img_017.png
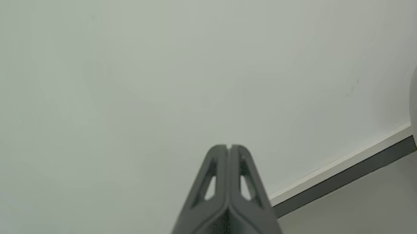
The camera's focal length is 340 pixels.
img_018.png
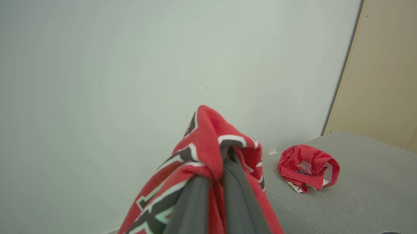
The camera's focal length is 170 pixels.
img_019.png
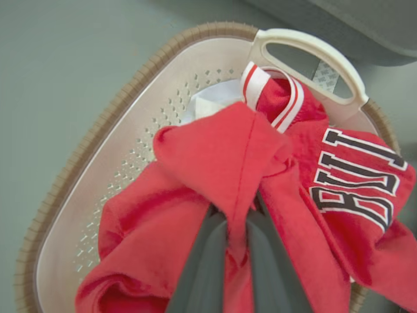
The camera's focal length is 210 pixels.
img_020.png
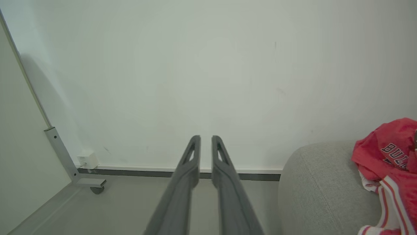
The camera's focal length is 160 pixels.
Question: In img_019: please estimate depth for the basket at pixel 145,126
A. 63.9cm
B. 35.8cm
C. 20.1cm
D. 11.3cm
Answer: C

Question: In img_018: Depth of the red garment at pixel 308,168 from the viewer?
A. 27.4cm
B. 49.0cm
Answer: B

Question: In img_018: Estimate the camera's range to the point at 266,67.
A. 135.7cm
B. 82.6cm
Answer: B

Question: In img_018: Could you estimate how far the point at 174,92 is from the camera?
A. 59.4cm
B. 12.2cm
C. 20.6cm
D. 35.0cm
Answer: A

